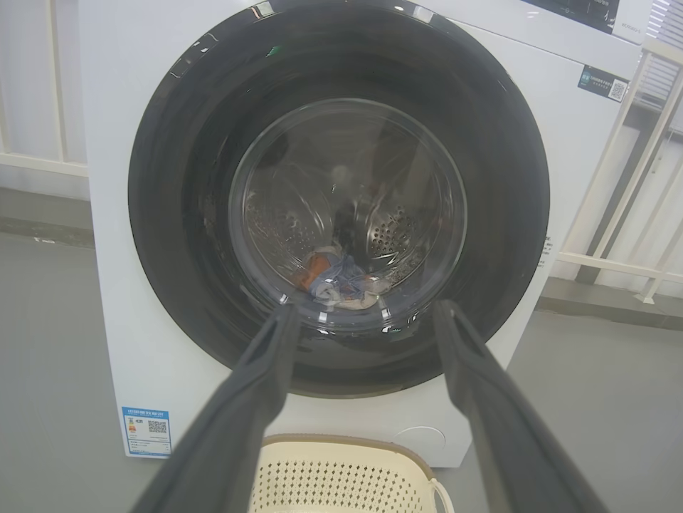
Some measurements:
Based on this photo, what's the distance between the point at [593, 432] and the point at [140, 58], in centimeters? Looks like 109.9 cm.
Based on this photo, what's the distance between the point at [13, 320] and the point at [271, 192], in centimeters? Looks like 81.7 cm.
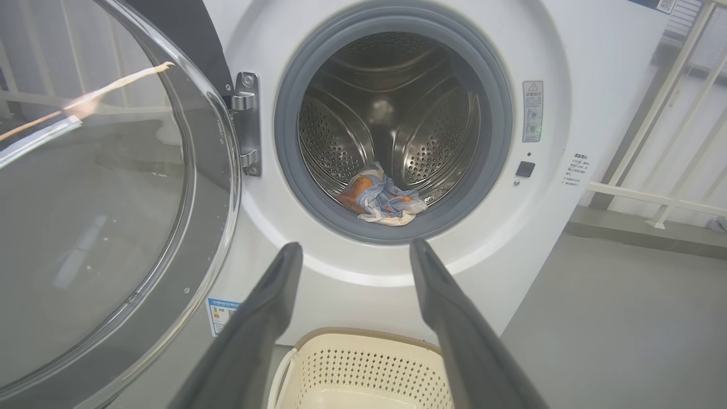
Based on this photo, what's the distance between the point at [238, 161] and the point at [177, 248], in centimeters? Looks like 12.3 cm.
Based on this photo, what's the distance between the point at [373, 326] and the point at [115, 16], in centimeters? Looks like 52.4 cm.
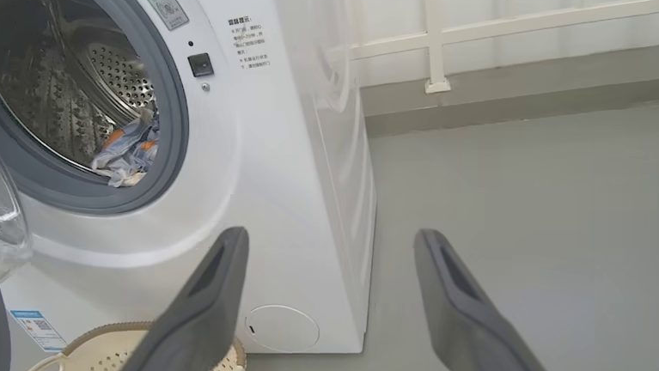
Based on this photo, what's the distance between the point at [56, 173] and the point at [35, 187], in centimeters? Looks like 3.6 cm.
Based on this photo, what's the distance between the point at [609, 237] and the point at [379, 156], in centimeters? Looks like 57.2 cm.
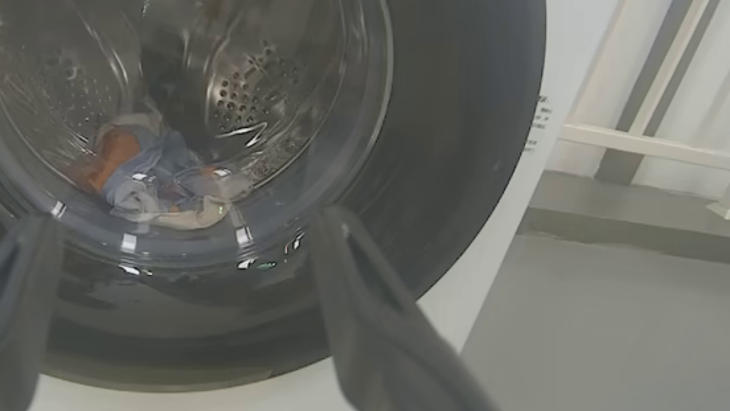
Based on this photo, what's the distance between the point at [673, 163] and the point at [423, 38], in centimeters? Looks like 149.8 cm.
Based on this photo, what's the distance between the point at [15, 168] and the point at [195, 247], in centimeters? Looks like 15.0 cm.
